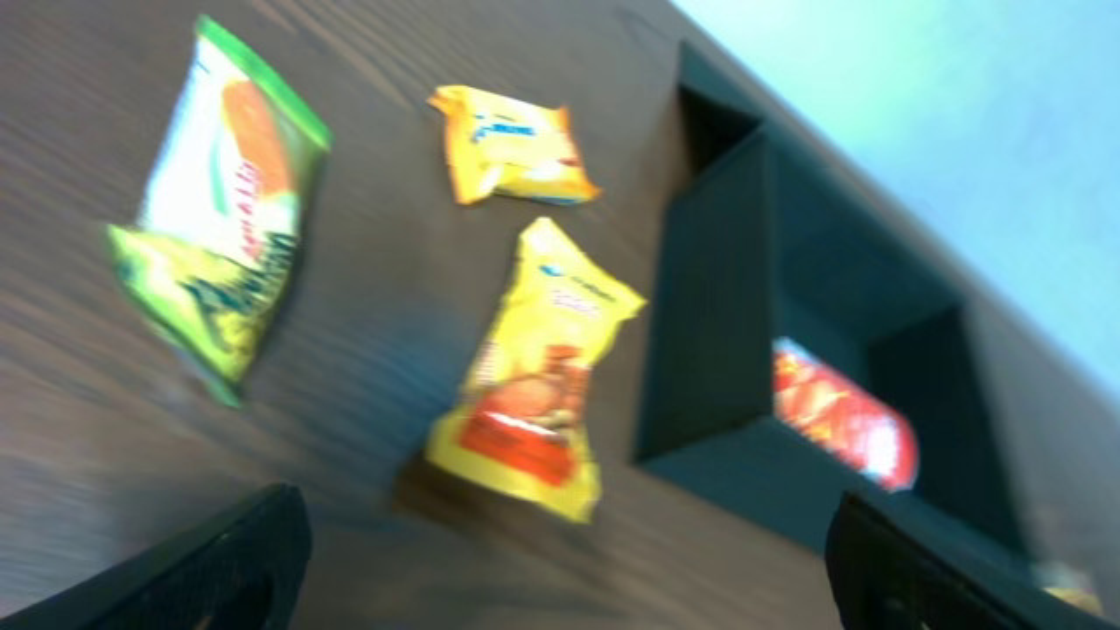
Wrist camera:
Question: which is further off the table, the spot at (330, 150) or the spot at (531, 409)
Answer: spot at (531, 409)

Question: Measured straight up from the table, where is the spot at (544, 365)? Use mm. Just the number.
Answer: 29

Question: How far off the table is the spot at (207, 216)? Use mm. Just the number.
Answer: 23

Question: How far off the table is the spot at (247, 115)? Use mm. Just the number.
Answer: 32

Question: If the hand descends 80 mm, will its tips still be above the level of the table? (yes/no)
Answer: Yes.

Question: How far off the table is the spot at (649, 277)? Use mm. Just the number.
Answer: 0

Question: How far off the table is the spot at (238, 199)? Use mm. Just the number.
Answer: 28

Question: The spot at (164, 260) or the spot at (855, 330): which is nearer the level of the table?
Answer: spot at (855, 330)

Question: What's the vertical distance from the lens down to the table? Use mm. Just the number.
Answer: 197

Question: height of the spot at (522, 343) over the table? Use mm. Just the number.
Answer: 22

